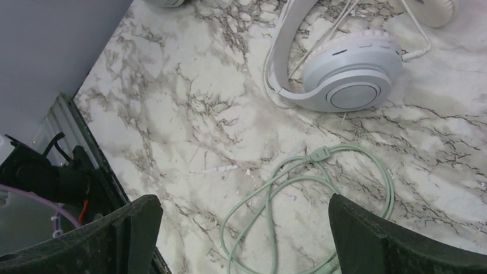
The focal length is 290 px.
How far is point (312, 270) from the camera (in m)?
0.294
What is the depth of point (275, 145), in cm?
35.2
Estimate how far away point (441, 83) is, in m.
0.272
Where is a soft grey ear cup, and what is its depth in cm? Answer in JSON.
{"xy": [352, 67], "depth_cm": 24.7}
